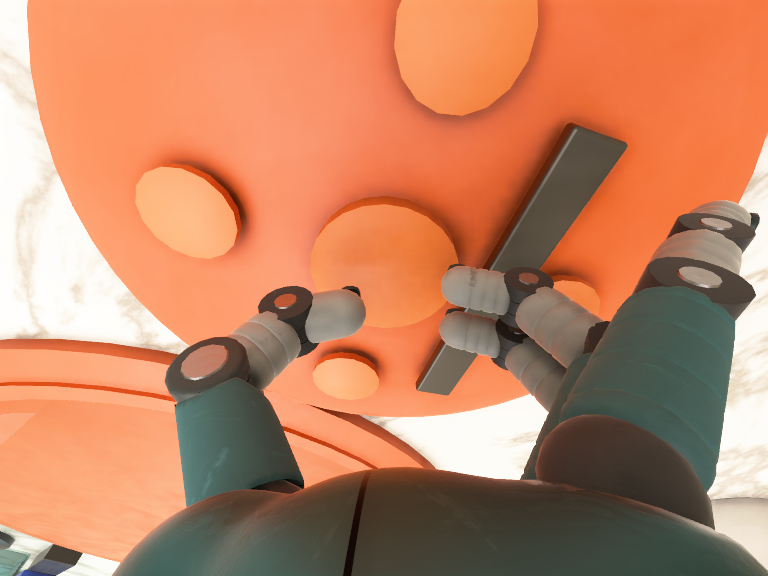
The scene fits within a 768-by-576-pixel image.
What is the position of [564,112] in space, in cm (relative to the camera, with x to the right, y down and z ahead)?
(7.3, -7.1, 12.9)

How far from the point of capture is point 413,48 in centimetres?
10.9

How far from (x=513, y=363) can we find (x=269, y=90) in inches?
5.68

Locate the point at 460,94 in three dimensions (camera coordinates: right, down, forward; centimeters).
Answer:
(2.8, -7.1, 11.6)

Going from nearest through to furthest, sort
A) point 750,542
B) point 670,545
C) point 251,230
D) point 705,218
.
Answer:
point 670,545, point 705,218, point 251,230, point 750,542

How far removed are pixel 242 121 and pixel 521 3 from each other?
113 millimetres

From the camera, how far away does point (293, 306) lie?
118 mm

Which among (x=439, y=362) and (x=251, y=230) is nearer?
(x=251, y=230)

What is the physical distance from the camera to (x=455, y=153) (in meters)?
0.140

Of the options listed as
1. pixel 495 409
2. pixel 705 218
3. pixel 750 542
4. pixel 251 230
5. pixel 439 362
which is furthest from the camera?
pixel 750 542

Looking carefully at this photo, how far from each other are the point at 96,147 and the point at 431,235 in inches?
6.41

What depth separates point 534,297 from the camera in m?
0.102

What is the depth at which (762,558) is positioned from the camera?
33.9 centimetres

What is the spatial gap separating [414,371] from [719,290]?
186 mm

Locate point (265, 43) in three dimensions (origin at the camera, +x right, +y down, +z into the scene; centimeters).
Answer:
(-4.5, -9.3, 12.1)

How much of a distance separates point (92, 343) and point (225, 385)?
0.272 metres

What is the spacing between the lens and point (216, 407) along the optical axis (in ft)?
0.271

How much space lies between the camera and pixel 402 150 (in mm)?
139

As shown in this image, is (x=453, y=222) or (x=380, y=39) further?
(x=453, y=222)

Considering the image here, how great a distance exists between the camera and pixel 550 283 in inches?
4.18

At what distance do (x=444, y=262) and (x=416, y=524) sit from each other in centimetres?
13.1

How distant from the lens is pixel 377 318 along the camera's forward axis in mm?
175
